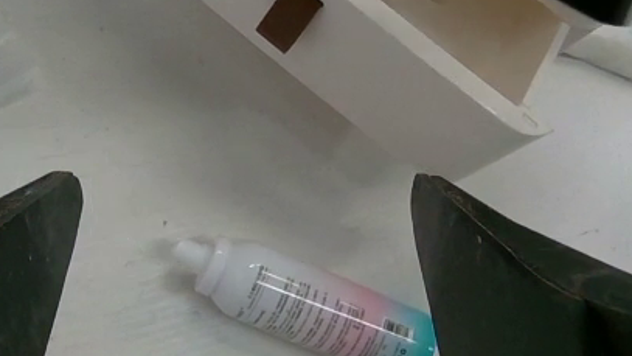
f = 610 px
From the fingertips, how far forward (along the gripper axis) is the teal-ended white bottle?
4.7 cm
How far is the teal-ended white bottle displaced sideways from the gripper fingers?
Right by 3.9 cm
